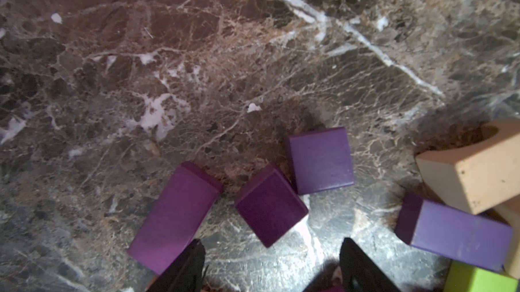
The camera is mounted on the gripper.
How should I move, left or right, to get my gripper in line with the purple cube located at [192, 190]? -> left
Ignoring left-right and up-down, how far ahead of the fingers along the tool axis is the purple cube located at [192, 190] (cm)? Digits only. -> 2.6
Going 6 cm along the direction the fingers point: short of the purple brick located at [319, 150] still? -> No.
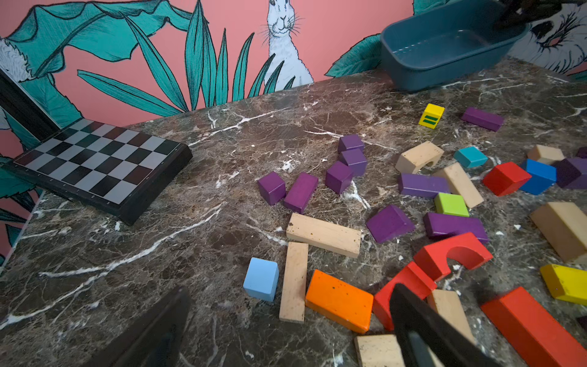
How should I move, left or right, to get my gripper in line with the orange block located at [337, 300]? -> right
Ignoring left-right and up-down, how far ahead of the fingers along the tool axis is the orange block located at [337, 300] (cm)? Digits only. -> 6.2
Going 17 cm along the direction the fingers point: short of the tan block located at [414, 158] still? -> Yes.
